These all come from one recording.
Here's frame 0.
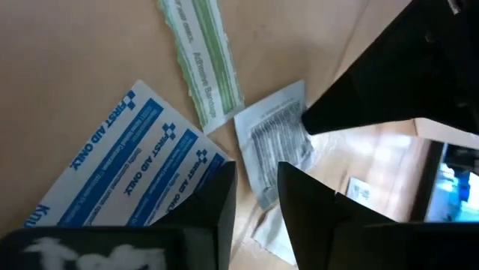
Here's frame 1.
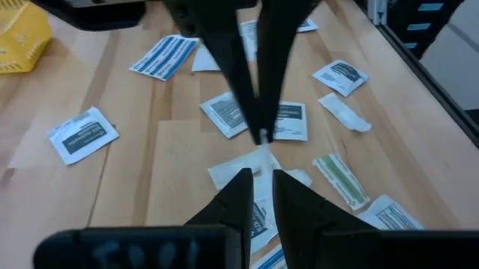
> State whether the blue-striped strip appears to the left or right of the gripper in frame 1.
left
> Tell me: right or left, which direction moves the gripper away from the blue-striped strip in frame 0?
right
